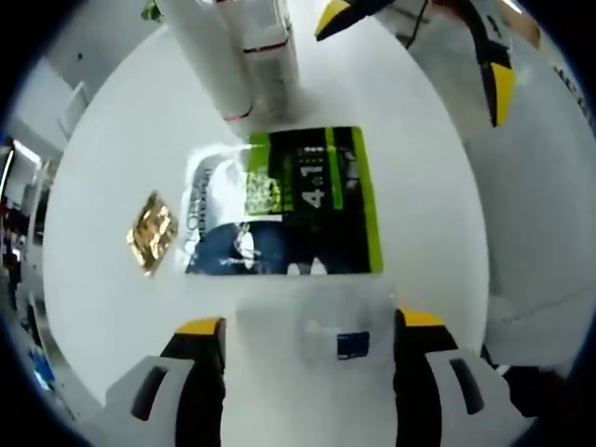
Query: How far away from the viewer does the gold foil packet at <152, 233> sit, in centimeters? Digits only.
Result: 15
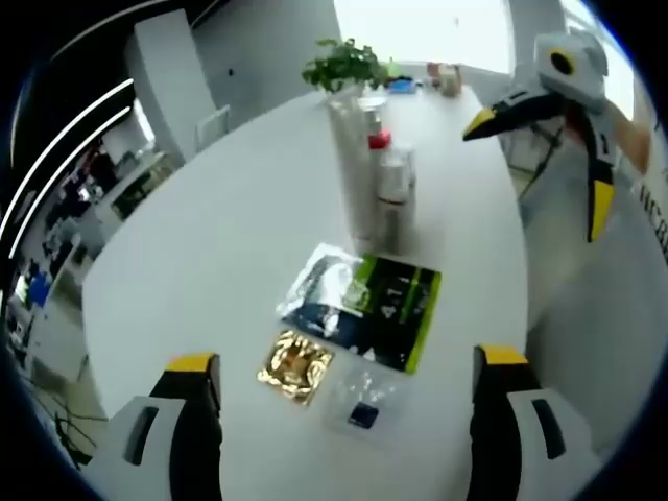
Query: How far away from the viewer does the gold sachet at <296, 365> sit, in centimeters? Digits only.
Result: 20
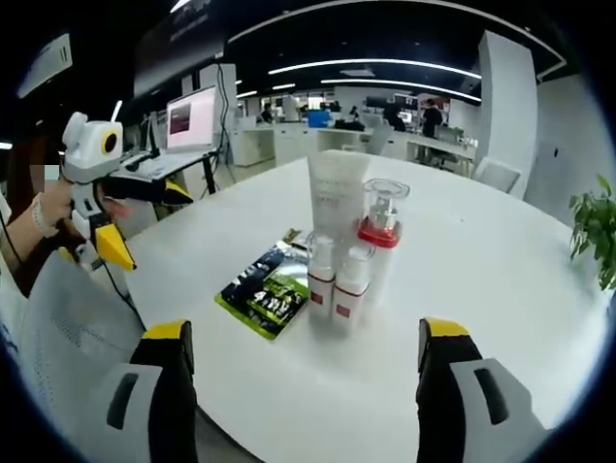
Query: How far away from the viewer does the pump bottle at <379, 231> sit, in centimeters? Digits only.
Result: 17
